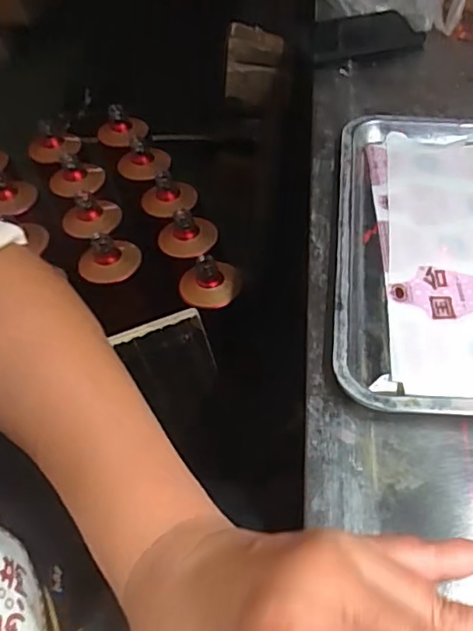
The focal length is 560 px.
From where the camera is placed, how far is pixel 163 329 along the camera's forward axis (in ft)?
1.85

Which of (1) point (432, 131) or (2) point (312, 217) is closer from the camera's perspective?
(2) point (312, 217)

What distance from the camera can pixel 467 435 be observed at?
33.6 centimetres

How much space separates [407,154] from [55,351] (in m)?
0.40

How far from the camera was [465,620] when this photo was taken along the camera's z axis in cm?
16.9

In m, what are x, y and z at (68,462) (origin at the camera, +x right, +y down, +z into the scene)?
(-0.073, 0.068, 0.262)

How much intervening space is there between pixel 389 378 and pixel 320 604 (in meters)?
0.23

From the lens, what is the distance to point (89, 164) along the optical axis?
3.091ft

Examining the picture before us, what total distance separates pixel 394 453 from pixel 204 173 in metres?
1.52

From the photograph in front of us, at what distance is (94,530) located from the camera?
239mm

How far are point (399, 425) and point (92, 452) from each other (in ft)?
0.63

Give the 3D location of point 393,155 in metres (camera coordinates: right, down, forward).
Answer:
(0.157, -0.154, 0.549)

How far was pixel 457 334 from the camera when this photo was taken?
1.271ft

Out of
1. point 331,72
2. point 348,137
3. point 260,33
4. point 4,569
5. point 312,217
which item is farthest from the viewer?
point 260,33

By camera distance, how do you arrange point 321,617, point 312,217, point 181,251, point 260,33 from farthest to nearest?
point 260,33, point 181,251, point 312,217, point 321,617

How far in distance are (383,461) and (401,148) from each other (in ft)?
1.12

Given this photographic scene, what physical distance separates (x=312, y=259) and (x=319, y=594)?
1.062ft

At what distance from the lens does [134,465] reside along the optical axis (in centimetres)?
24.7

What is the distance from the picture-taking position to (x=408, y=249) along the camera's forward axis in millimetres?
456

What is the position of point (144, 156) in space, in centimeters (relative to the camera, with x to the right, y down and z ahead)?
(-12.9, -23.4, 92.9)

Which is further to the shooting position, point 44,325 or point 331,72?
point 331,72

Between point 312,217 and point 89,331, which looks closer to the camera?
point 89,331

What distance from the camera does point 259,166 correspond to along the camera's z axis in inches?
64.58
